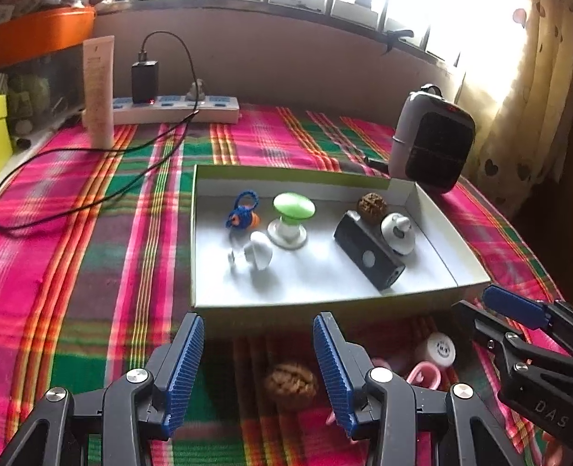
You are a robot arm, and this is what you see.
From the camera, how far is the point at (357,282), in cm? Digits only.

21.5

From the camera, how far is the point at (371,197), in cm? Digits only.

26.7

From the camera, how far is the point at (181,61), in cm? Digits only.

48.7

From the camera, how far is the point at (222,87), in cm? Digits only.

54.5

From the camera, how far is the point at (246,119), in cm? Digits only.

44.3

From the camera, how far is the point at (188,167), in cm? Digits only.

29.0

